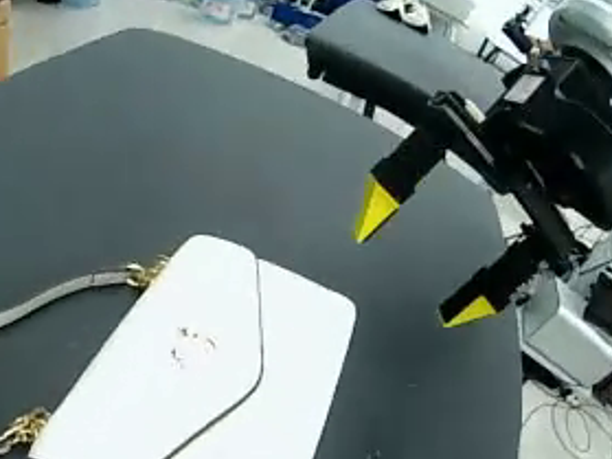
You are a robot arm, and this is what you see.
[INFO] the spot at (5, 277) camera depth: 11.6 inches
[INFO] the spot at (490, 16) camera depth: 168.6 inches
[INFO] the spot at (325, 194) camera depth: 21.5 inches
